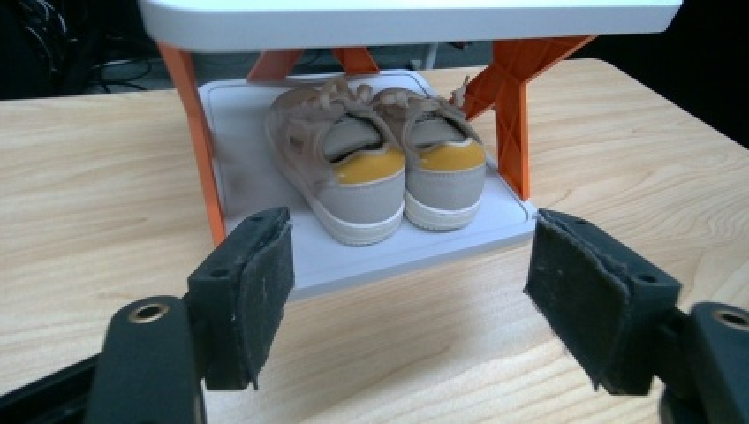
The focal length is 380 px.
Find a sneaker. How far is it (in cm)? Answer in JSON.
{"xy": [336, 151], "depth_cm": 24.5}
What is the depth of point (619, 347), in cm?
7.0
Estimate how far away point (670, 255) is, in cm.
31.1
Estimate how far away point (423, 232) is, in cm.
28.5
